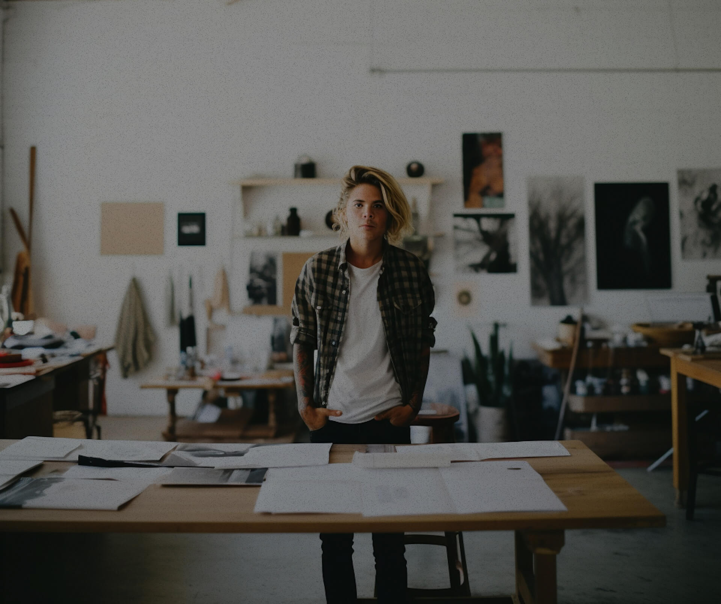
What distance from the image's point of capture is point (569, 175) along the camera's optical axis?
4.79m

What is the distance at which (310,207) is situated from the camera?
487 centimetres

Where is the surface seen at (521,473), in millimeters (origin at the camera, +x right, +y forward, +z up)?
(416, 1446, -444)

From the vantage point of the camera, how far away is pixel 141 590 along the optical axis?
7.66ft

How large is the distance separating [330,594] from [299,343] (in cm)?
80

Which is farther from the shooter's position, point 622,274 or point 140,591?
point 622,274

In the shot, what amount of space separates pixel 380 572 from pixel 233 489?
1.91 ft

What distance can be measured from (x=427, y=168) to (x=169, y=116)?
7.56 feet

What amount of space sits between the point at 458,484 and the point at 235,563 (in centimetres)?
164

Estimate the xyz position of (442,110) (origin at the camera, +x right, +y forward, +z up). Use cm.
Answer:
(70, 480, 164)

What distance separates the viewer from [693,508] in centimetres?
298

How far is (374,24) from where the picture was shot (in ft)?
15.8

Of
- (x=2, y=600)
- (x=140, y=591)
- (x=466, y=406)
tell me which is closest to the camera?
(x=2, y=600)

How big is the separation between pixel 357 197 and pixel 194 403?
365cm

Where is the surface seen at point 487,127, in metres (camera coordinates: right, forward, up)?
(1.09, 4.80, 1.49)

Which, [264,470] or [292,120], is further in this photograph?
[292,120]

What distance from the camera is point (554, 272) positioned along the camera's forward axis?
4.80m

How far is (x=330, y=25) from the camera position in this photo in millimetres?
4824

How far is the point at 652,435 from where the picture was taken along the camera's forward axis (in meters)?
4.03

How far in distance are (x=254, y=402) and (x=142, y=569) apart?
91.3 inches

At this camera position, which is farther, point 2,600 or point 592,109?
point 592,109

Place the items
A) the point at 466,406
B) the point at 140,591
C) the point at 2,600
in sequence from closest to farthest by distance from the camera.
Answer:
the point at 2,600 → the point at 140,591 → the point at 466,406

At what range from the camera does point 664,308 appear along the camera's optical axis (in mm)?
4664
